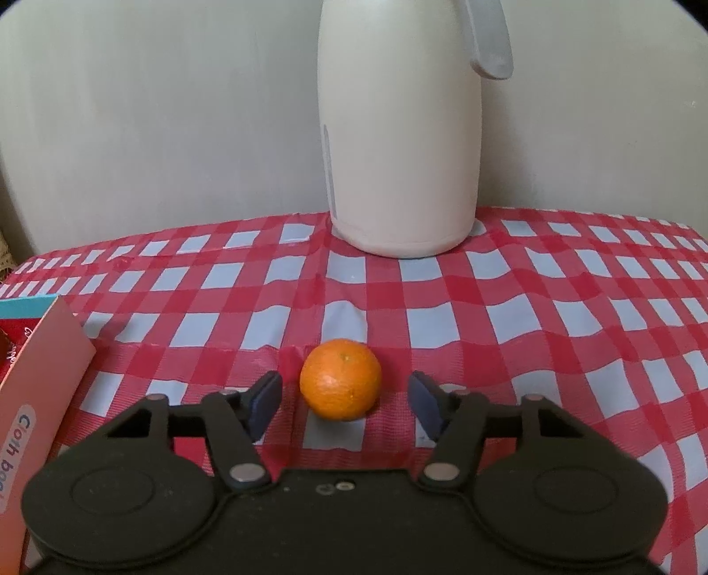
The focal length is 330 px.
> For this image, determine the depth of the orange tangerine at (340, 378).
A) 6.7cm
B) 3.2cm
C) 1.5cm
D) 14.0cm
D
> What distance separates the red-and-white checked cloth at (486, 309) from the camera?
A) 33.6cm
B) 20.4cm
C) 7.6cm
D) 12.4cm
B
> What's the distance from my viewpoint to the tall cream thermos at (400, 132)?
A) 27.9cm
B) 13.4cm
C) 19.3cm
C
> What's the camera depth reading for point (334, 349)?
A) 10.4cm
B) 7.3cm
C) 14.8cm
D) 21.1cm
C
> Point (352, 515) or point (425, 73), which one's closer?
A) point (352, 515)
B) point (425, 73)
A
> Which would the camera see as farther away: point (343, 141) or point (605, 419)?
A) point (343, 141)
B) point (605, 419)
A
